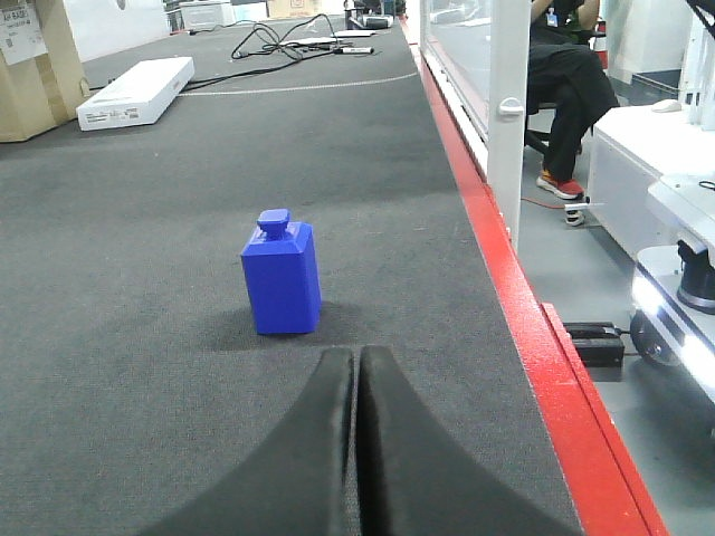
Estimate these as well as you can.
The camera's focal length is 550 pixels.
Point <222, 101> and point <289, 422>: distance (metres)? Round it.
1.23 metres
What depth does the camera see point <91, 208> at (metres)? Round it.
0.70 metres
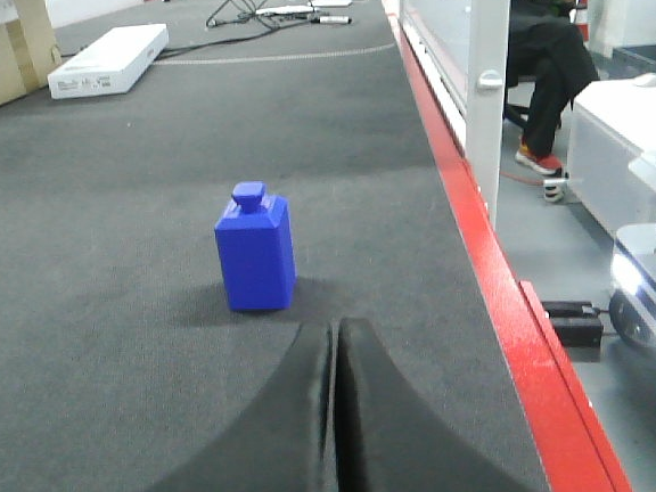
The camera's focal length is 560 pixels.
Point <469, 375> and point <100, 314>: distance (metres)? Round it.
0.27 metres
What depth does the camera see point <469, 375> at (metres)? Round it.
0.34 metres
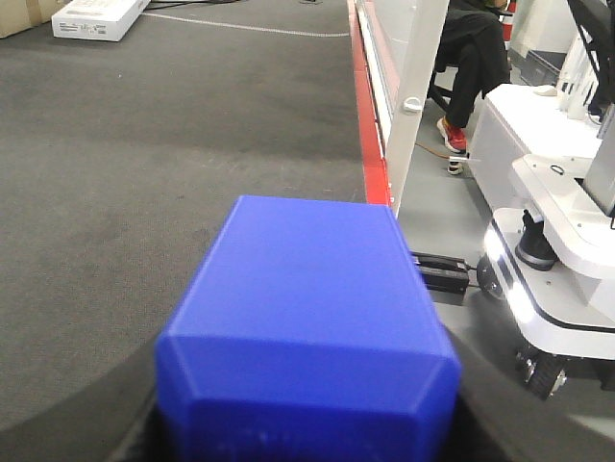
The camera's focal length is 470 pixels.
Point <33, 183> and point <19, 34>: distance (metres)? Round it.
0.68 metres
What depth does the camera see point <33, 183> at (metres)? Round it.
0.58 metres
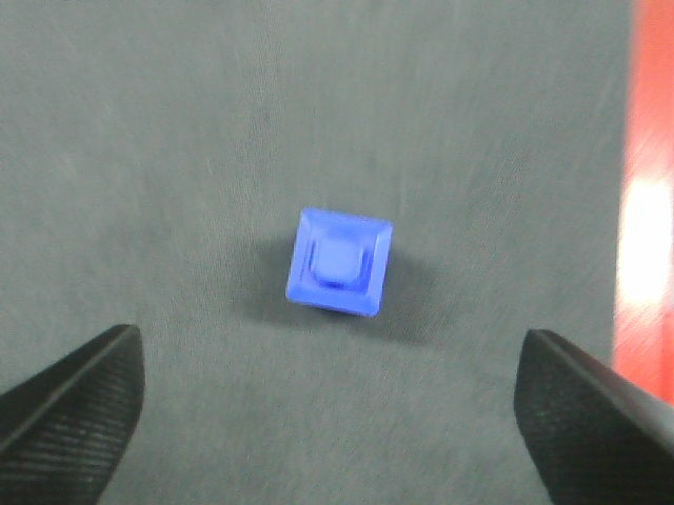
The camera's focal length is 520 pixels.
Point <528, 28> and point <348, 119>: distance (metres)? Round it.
0.13 metres
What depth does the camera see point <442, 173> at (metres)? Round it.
0.33 metres
